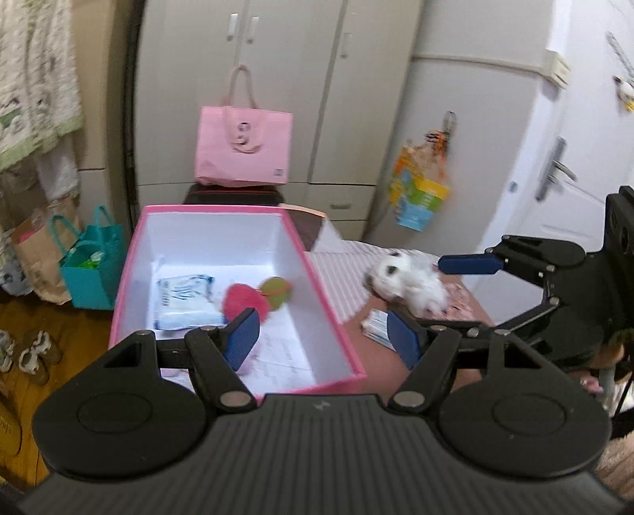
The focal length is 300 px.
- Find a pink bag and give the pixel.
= 244,147
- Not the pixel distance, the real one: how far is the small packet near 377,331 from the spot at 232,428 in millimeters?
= 367
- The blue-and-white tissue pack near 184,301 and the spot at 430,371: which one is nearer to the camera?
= spot at 430,371
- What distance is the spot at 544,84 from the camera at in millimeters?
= 541
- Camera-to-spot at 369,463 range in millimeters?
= 42
